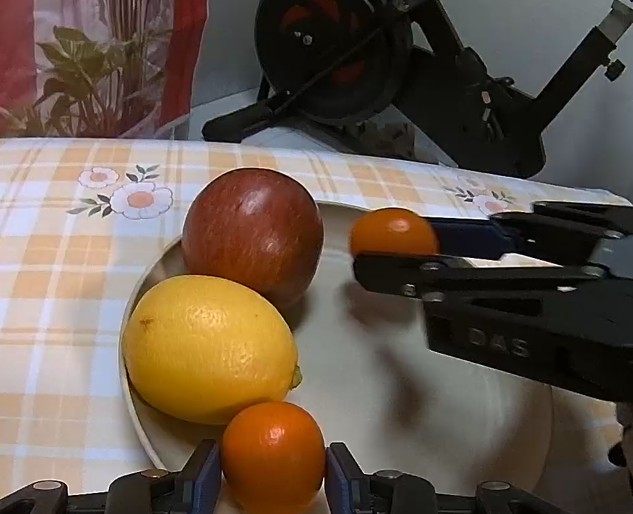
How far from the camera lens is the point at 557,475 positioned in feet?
0.675

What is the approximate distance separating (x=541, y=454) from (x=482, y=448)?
0.028 metres

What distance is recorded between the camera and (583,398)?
0.249 meters

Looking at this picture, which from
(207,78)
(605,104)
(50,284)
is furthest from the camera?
(207,78)

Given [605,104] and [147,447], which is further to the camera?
[605,104]

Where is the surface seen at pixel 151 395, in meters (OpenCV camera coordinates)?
(-0.057, 0.047, 0.157)

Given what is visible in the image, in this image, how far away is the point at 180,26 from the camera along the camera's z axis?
0.787 m

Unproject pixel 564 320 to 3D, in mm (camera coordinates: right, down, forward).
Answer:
(72, 16, 129)

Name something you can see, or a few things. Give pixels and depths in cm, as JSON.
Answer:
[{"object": "lemon", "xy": [209, 348], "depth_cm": 15.5}, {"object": "plate", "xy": [412, 365], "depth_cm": 23.1}]

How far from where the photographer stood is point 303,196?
0.698ft

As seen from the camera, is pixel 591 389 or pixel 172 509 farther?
pixel 591 389

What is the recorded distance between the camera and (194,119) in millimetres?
1334

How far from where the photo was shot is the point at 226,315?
0.161m

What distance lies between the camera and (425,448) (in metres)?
0.198

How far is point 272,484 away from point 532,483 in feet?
0.381

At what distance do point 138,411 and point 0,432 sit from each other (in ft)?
0.217

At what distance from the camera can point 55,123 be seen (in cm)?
63.9

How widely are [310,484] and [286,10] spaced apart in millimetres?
1315
